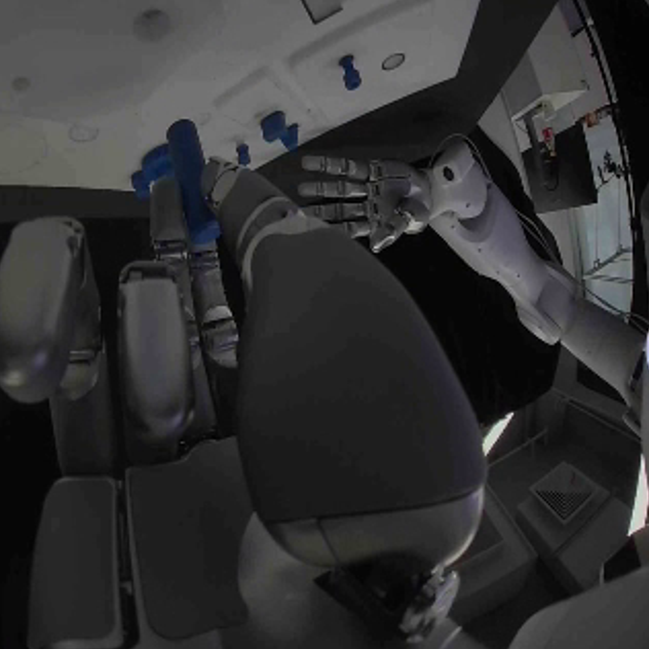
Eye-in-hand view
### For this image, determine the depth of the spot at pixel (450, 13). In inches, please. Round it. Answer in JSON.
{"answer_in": 6}

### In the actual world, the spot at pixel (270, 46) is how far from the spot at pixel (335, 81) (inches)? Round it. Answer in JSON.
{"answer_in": 3}

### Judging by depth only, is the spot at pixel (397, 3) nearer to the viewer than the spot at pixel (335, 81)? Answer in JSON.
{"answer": true}

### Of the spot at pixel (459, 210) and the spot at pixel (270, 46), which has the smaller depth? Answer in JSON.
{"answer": "spot at pixel (270, 46)"}

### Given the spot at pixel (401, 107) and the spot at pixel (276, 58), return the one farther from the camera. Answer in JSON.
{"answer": "spot at pixel (401, 107)"}

